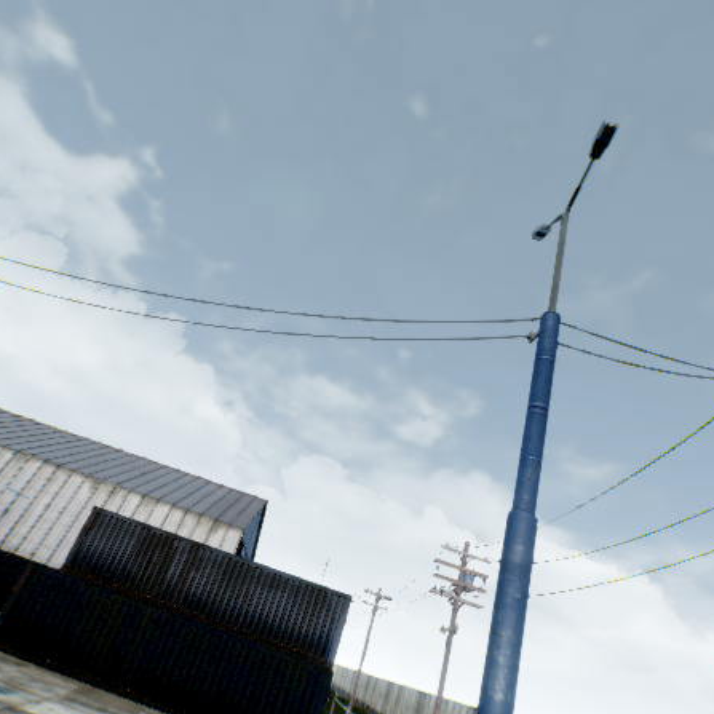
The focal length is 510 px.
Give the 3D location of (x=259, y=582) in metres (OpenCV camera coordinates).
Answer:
(-4.31, 9.98, 21.37)

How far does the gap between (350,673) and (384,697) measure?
79.2 feet

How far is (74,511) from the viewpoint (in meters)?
43.7

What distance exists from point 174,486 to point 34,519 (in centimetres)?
1333

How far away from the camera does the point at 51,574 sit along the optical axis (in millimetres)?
18049

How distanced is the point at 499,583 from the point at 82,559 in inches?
852

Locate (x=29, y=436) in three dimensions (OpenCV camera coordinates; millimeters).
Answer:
(-35220, 8856, 52098)

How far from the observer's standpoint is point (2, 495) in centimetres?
4330

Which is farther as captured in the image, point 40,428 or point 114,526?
point 40,428

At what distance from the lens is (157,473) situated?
179 feet

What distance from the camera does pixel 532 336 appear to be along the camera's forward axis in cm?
724

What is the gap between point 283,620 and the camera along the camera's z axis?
20743mm

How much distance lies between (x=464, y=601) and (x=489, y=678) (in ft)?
62.7

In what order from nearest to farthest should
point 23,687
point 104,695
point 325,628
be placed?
1. point 23,687
2. point 104,695
3. point 325,628

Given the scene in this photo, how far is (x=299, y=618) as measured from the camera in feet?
68.5

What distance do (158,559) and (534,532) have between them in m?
20.4

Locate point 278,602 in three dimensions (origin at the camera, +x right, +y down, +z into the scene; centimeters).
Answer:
(-343, 1075, 2108)

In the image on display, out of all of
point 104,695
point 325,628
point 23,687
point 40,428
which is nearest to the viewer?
point 23,687

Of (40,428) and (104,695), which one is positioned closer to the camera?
(104,695)

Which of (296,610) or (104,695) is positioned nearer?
(104,695)

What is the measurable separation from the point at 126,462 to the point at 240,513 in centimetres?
1502

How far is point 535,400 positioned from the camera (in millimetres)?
6002

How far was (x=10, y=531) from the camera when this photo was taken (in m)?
41.3
